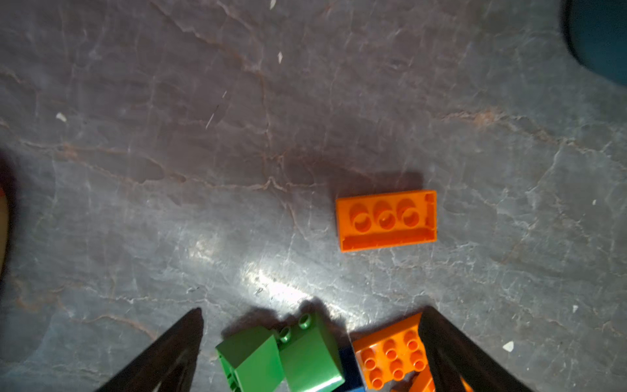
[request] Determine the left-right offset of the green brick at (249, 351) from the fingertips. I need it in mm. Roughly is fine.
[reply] Left 37 millimeters
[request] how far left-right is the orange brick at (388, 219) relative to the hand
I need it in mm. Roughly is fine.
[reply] Right 53 millimeters
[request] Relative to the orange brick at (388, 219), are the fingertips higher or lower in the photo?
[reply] Lower
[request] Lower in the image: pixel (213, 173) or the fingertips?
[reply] The fingertips
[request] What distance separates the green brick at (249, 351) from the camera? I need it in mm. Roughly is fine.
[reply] Approximately 137 millimeters
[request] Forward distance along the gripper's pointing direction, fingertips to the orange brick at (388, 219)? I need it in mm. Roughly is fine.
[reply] Approximately 61 millimeters
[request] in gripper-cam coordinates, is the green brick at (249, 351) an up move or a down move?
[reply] Down
